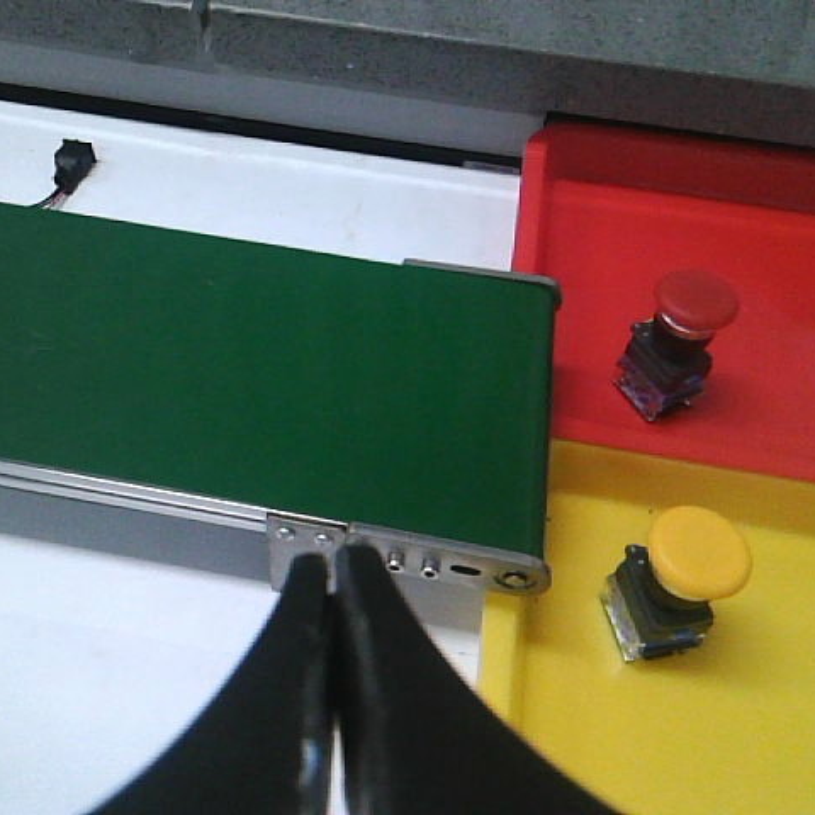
Q1. If y counts upward from the bottom of the image, does min(y of the yellow button at (700, 556), y of the red button at (696, 301)) equal the y of the yellow button at (700, 556)?
A1. yes

Q2. To get the yellow button at (700, 556) farther from the gripper, should someone slide it left or right in the camera image?
A2. right

